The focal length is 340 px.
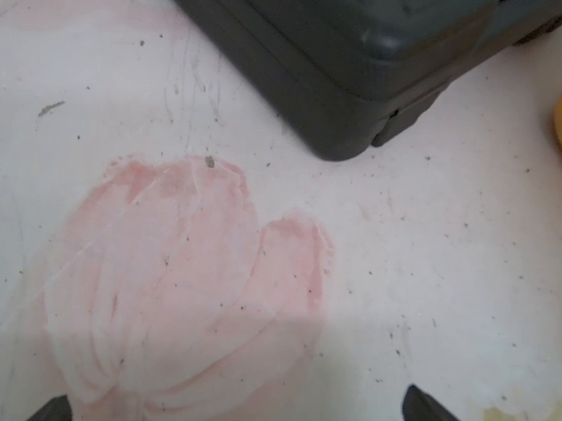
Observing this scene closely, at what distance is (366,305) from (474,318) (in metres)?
0.04

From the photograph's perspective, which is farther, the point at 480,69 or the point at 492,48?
the point at 480,69

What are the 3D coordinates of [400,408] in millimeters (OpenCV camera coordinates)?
(40, 64, 122)

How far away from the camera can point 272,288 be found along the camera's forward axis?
134 millimetres

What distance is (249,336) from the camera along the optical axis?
123 millimetres

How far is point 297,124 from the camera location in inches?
6.39

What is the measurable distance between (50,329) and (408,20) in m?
0.16

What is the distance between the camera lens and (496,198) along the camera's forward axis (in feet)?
0.57

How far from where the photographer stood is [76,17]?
0.19m

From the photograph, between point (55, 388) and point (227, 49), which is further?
point (227, 49)

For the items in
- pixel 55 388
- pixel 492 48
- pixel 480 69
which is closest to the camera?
pixel 55 388

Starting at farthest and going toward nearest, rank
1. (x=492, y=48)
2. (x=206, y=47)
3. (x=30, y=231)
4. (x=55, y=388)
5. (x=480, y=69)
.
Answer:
(x=480, y=69) > (x=206, y=47) > (x=492, y=48) > (x=30, y=231) > (x=55, y=388)

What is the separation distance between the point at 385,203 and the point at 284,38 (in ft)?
0.26

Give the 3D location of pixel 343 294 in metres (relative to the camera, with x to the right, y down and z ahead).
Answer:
(0.024, 0.031, 0.138)

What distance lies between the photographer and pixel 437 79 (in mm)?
150

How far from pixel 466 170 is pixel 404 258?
61mm

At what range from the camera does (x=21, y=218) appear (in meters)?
0.13

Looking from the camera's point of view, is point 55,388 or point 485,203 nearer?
point 55,388

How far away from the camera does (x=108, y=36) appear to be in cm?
18.6

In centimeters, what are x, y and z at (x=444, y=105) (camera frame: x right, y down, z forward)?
(8.8, -5.3, 20.1)

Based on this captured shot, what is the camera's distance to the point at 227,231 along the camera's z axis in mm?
142
